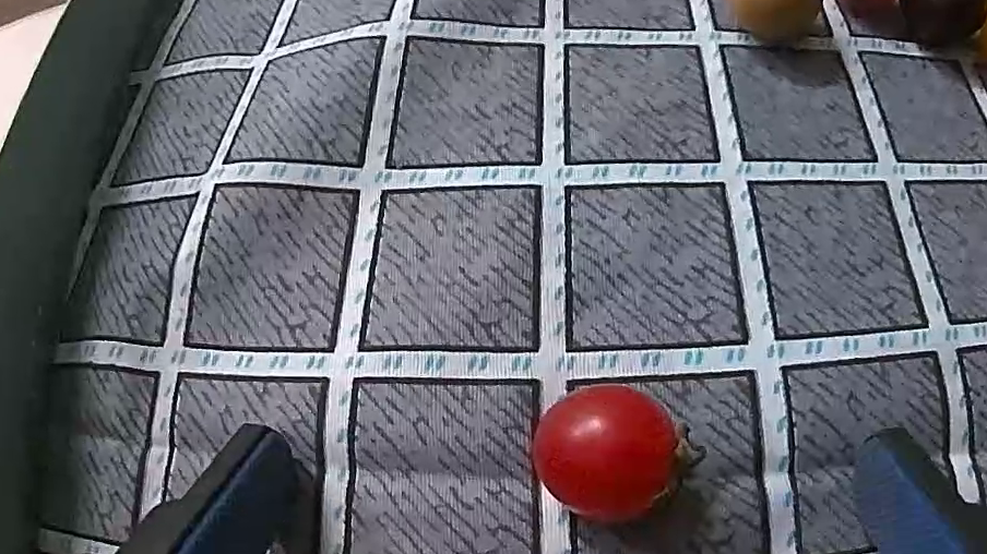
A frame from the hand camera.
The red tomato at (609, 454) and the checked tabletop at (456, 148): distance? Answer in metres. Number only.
0.079

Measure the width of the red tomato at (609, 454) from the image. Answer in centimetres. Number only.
2.3

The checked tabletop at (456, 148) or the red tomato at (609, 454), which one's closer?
red tomato

